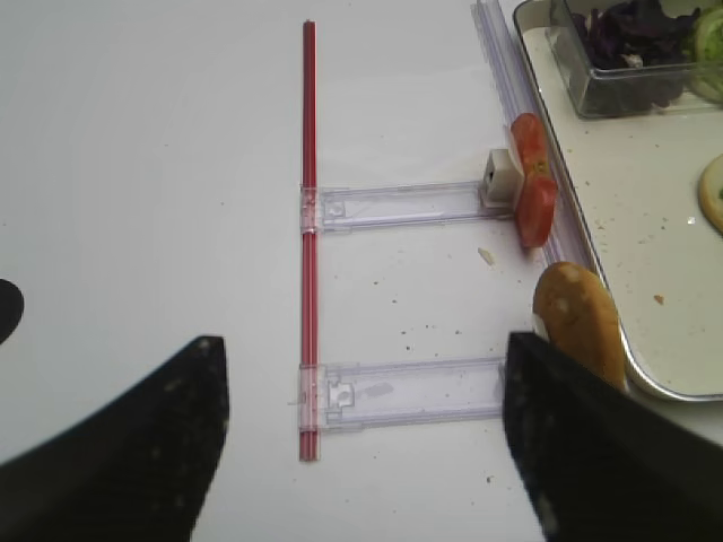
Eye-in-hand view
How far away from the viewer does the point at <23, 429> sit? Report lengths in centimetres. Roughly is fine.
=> 33 centimetres
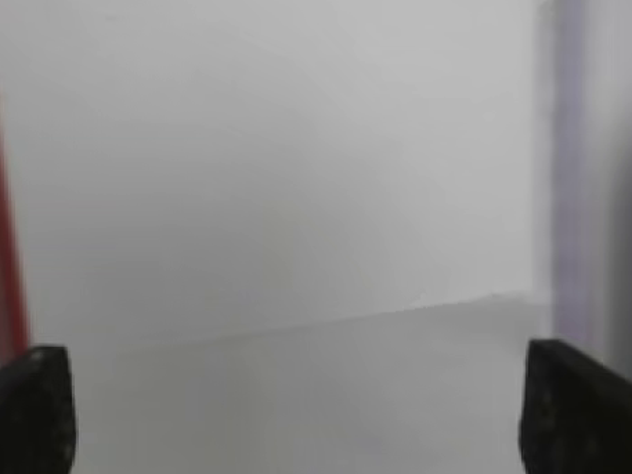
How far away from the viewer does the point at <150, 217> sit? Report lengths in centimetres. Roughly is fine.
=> 19 centimetres
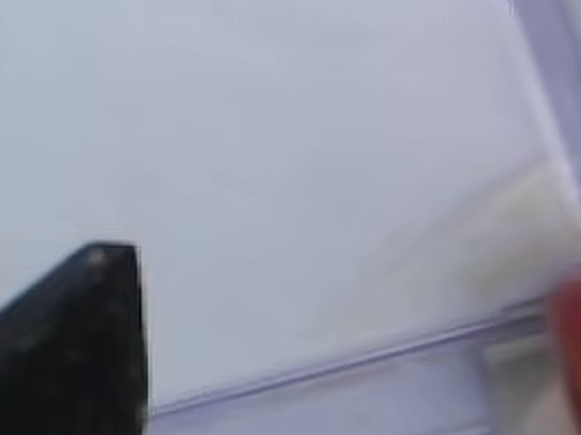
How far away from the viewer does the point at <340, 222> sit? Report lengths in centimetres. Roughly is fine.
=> 27 centimetres
